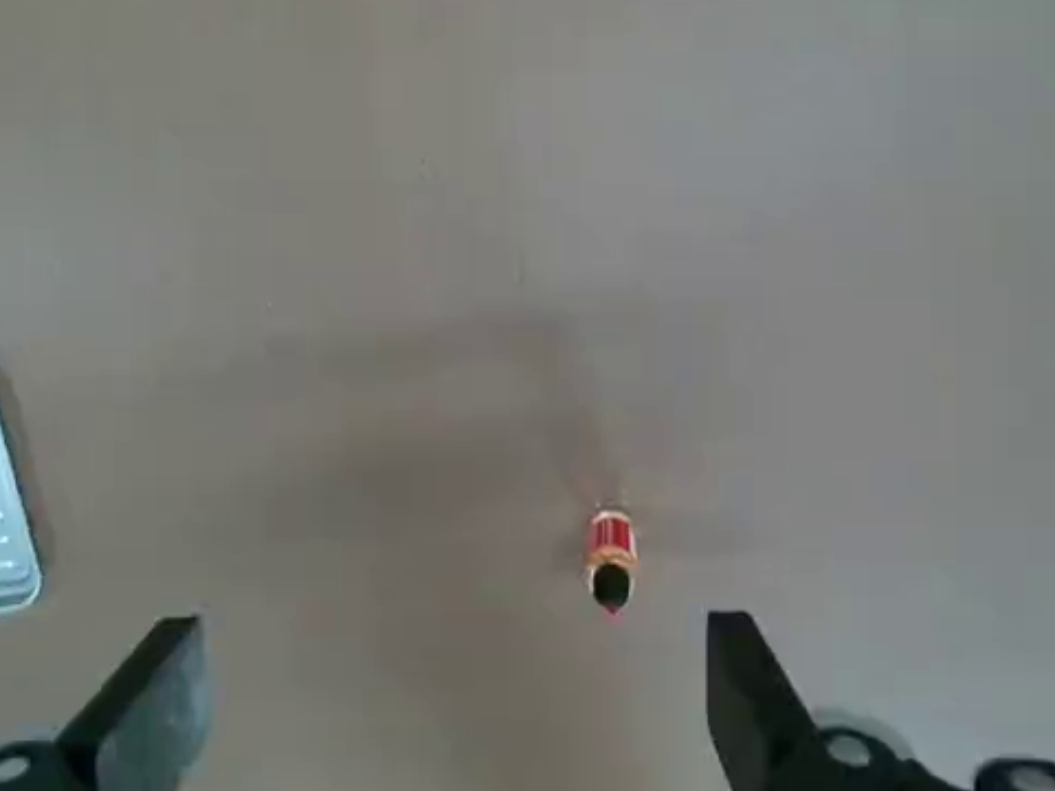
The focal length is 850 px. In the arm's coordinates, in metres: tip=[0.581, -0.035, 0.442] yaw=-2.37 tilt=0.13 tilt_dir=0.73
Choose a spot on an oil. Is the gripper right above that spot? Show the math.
Oil: at (609, 563)
Spot straight below the gripper: (580, 330)
Offset right in the picture: about 0.022 m
Offset up in the picture: about -0.134 m
Picture right, in the arm's axes = (cos(yaw), sin(yaw)) = (cos(-2.37), sin(-2.37)) = (-0.717, -0.697)
Picture up, in the arm's axes = (-sin(yaw), cos(yaw)) = (0.697, -0.717)
Move = offset right * picture right + offset up * picture up = 0.022 * (-0.717, -0.697) + (-0.134) * (0.697, -0.717) = (-0.109, 0.081) m
Goal = tip + move = (0.581, -0.035) + (-0.109, 0.081) = (0.472, 0.046) m
Length of the move = sqrt((-0.109)^2 + 0.081^2) = 0.136 m
Lined up (within 0.02 m)? 0.136 >= 0.02, so no
